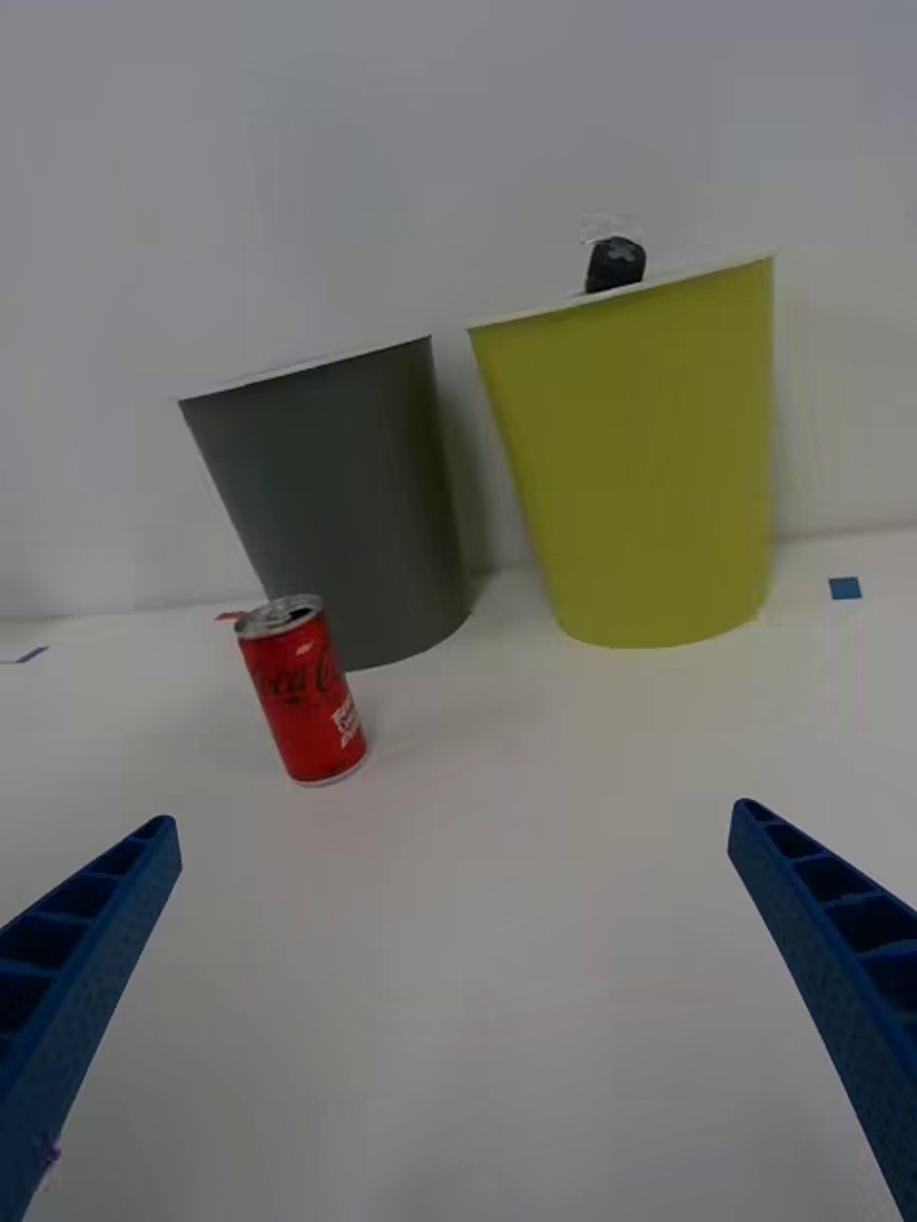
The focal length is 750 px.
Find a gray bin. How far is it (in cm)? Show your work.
Position in the image: (352, 485)
Edge pixels: (241, 539), (449, 490)
Size in pixels = sqrt((449 - 241)^2 + (539 - 490)^2) = 214 px
True size: about 16.3 cm
Distance = focal length * true size / size in pixels = 750 * 16.3 / 214 = 57.1 cm
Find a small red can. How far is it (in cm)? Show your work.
Position in the image: (291, 659)
Edge pixels: (273, 600), (330, 780)
Size in pixels = sqrt((330 - 273)^2 + (780 - 600)^2) = 189 px
True size: about 11.3 cm
Distance = focal length * true size / size in pixels = 750 * 11.3 / 189 = 44.8 cm
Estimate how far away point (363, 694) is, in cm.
55.1
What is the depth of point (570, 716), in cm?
45.6
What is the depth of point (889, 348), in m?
0.547
